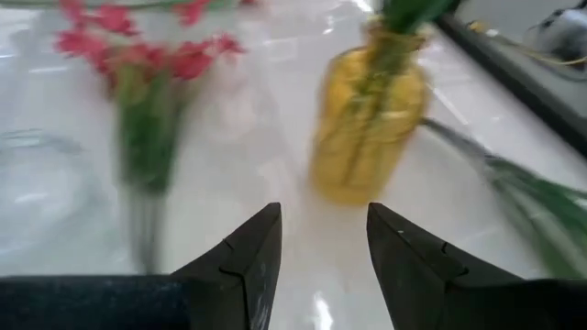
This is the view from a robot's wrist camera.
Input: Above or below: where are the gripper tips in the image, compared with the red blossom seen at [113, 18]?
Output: below
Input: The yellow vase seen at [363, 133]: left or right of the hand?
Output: right
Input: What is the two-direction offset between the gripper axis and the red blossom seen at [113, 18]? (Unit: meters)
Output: 0.187 m left, 0.090 m up
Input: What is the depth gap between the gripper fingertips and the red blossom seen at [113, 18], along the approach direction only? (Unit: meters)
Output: about 0.215 m
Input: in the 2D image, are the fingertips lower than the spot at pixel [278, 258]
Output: no
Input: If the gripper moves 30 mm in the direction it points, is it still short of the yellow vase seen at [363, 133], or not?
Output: yes
